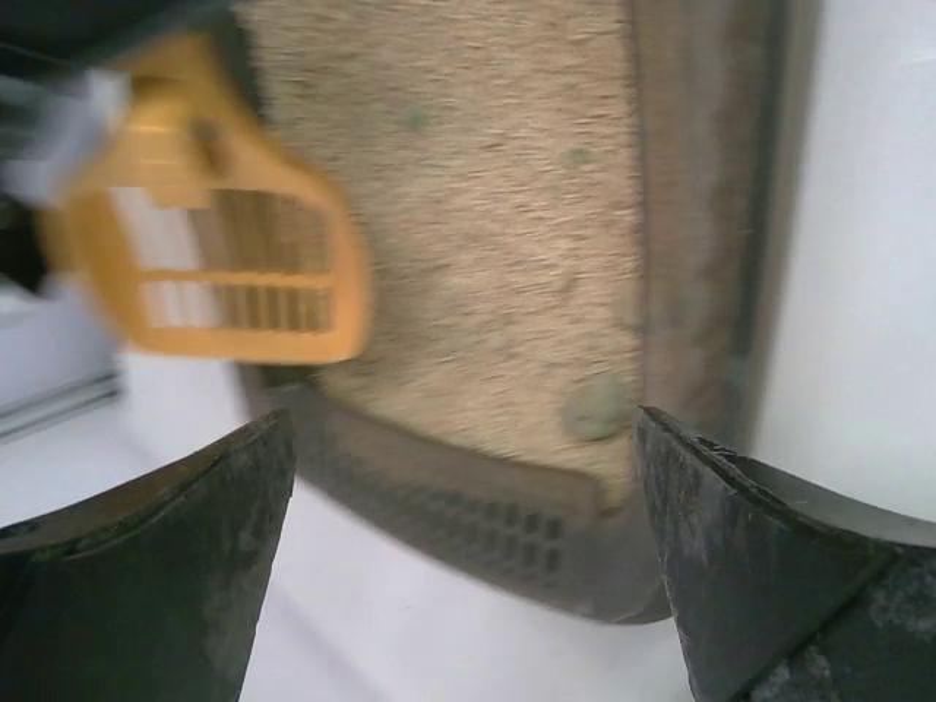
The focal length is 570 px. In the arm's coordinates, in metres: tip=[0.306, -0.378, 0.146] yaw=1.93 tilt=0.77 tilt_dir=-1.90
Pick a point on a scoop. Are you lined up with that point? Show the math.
Scoop: pixel (220, 249)
Where the gripper would land if it went straight down: (632, 307)
Offset right in the picture ≈ -0.124 m
Offset up in the picture ≈ 0.027 m
Picture right, in the arm's axes = (cos(yaw), sin(yaw)) = (cos(1.93), sin(1.93)) = (-0.352, 0.936)
Picture up, in the arm's axes = (-sin(yaw), cos(yaw)) = (-0.936, -0.352)
Move = offset right × picture right + offset up × picture up = -0.124 × (-0.352, 0.936) + 0.027 × (-0.936, -0.352) = (0.018, -0.126) m
Goal = tip + move = (0.306, -0.378) + (0.018, -0.126) = (0.324, -0.504) m
Distance to move = √(0.018² + (-0.126)²) = 0.127 m
Lined up (within 0.02 m)? 0.127 ≥ 0.02, so no
